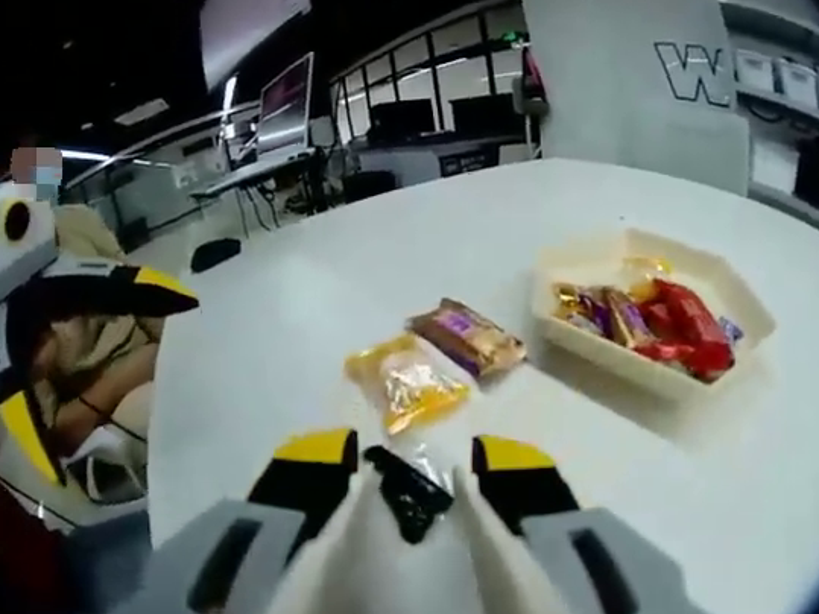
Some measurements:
width of the brown packet at (x=464, y=335) in scene: 36 millimeters
the brown packet at (x=464, y=335) depth estimate: 198 millimeters
